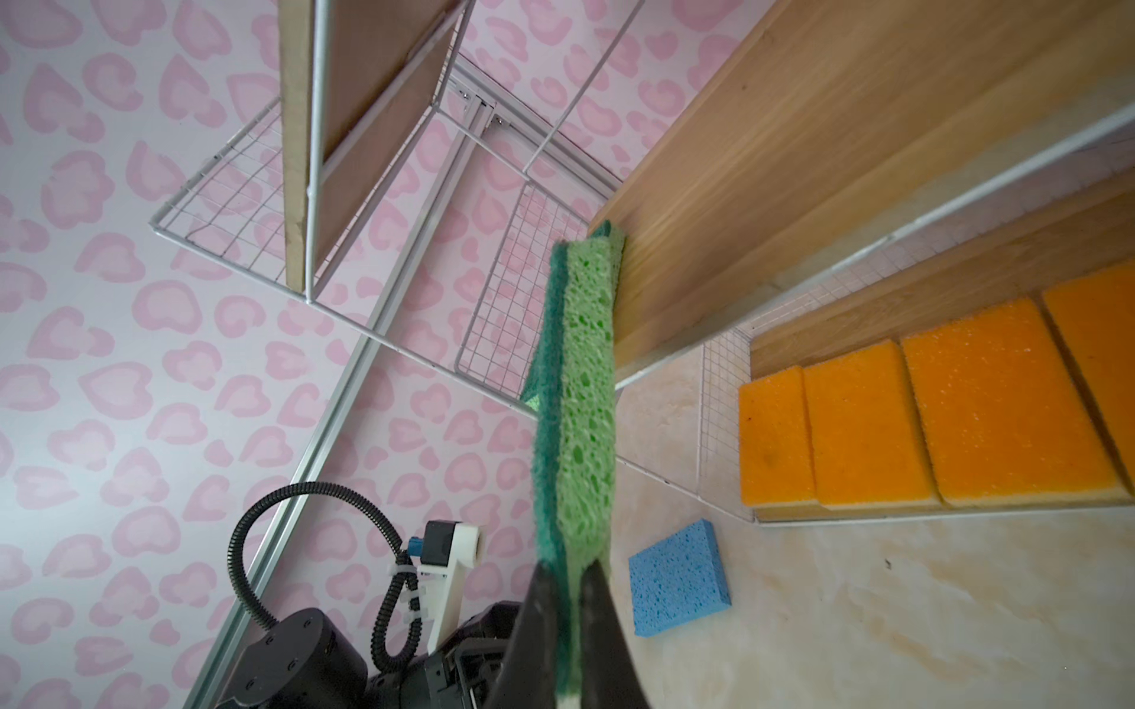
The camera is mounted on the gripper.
Question: Suppose the blue sponge at (x=680, y=592) and the orange sponge at (x=872, y=466) trade spots. Would the blue sponge at (x=680, y=592) then be the one farther left in the image?
Options: no | yes
Answer: no

Question: Seen from the camera, does reaching the orange sponge at (x=872, y=466) from its left put the hand between the blue sponge at (x=680, y=592) and the orange sponge at (x=872, y=466)?
Options: yes | no
Answer: yes

Question: Compared with the orange sponge at (x=872, y=466), does the blue sponge at (x=680, y=592) have more room between it and the photo's bottom edge?
Options: yes | no
Answer: no

